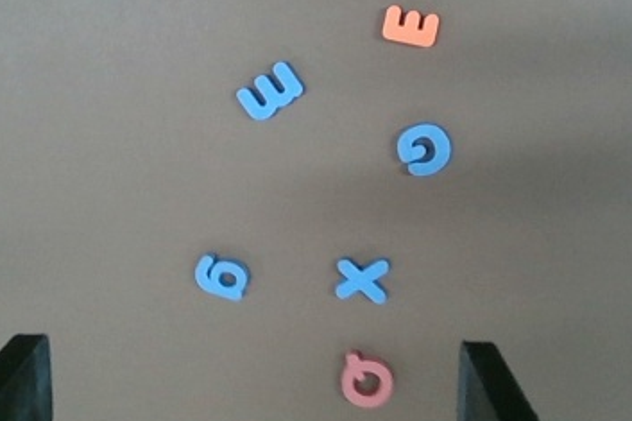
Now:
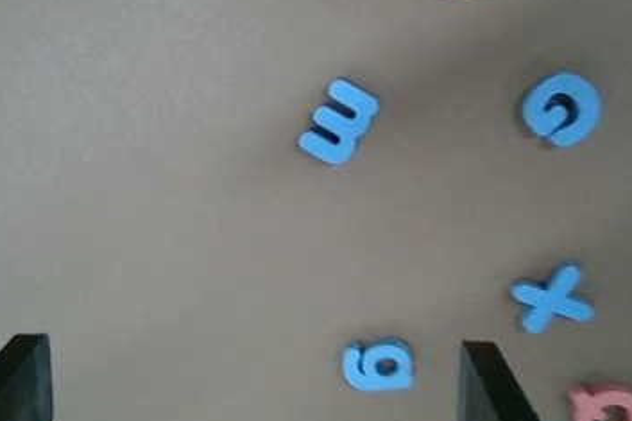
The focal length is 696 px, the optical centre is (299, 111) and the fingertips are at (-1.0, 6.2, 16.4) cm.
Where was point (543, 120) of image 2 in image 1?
[408, 152]
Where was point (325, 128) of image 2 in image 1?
[259, 91]
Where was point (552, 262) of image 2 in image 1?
[373, 254]
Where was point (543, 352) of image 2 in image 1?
[342, 315]
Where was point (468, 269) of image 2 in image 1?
[314, 234]
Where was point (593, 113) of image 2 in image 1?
[443, 161]
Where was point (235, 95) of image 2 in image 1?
[207, 41]
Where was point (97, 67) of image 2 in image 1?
out of view
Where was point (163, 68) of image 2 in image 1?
[165, 0]
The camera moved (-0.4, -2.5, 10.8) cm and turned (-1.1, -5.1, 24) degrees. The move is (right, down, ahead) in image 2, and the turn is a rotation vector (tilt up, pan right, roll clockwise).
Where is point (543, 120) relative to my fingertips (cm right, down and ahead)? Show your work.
In image 1: (408, 152)
Lens distortion: small
Without the rotation = (408, 152) rotated by (1.1, 5.1, -24) degrees = (475, 78)
Disparity in x = 475 − 543 = -68 px
Pixels from centre = 475 − 299 = 176 px
Depth = (focal length × move right − pixels from centre × move ahead) ÷ disparity = (696 × (-0.4) − 176 × 10.8) ÷ (-68) = (-278.4 − 1900.8) ÷ (-68) = -2179.2 ÷ (-68) = 32.0 cm
Right of the camera = (x − centre x) × depth ÷ focal length = (543 − 299) × 32.0 ÷ 696 = 11.2 cm
Down from the camera = (y − centre y) × depth ÷ focal length = (120 − 111) × 32.0 ÷ 696 = 0.4 cm
Offset = (right, down, depth) − fingertips = (11.2, 0.4, 32.0) − (-1.0, 6.2, 16.4) = (12.2, -5.8, 15.6) cm
Would the fingertips close on that exact spot? no
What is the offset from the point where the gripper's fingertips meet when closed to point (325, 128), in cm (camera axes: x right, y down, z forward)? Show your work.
In image 1: (259, 91)
Lens distortion: small
Without the rotation = (259, 91) rotated by (1.1, 5.1, -24) degrees = (312, 83)
Disparity in y = 83 − 128 = -45 px
Pixels from centre = 83 − 111 = -28 px
Depth = (focal length × move down − pixels from centre × move ahead) ÷ disparity = (696 × (-2.5) − (-28) × 10.8) ÷ (-45) = (-1740 − (-302.4)) ÷ (-45) = -1437.6 ÷ (-45) = 31.9 cm
Right of the camera = (x − centre x) × depth ÷ focal length = (325 − 299) × 31.9 ÷ 696 = 1.2 cm
Down from the camera = (y − centre y) × depth ÷ focal length = (128 − 111) × 31.9 ÷ 696 = 0.8 cm
Offset = (right, down, depth) − fingertips = (1.2, 0.8, 31.9) − (-1.0, 6.2, 16.4) = (2.2, -5.4, 15.5) cm
Would the fingertips close on that exact spot? no
